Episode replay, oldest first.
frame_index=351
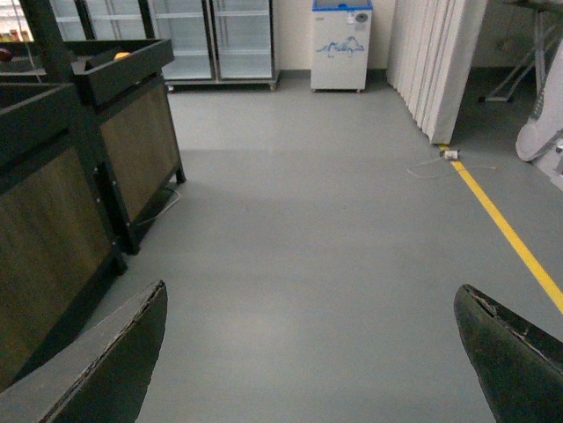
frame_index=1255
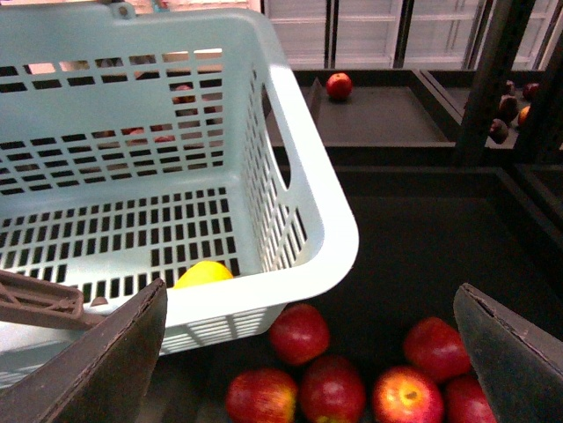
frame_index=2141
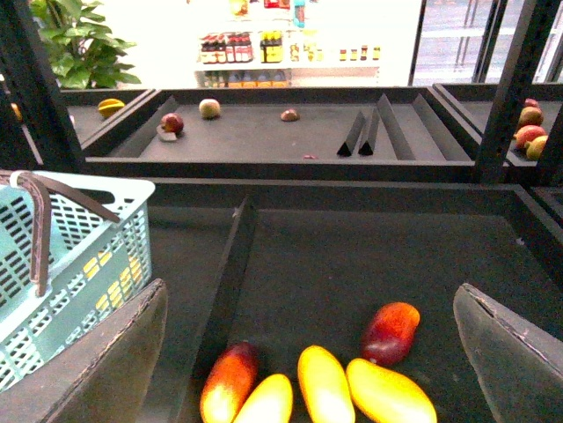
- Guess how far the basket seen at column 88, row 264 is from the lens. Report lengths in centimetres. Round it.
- 45 cm or so.
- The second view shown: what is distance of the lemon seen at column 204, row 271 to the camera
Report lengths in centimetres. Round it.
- About 32 cm.
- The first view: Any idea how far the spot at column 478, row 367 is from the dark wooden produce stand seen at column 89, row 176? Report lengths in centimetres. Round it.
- Around 125 cm, point to point.
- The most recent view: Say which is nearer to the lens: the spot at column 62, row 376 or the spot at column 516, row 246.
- It's the spot at column 62, row 376.
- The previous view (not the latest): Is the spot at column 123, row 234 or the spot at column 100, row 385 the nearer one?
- The spot at column 100, row 385 is closer to the camera.
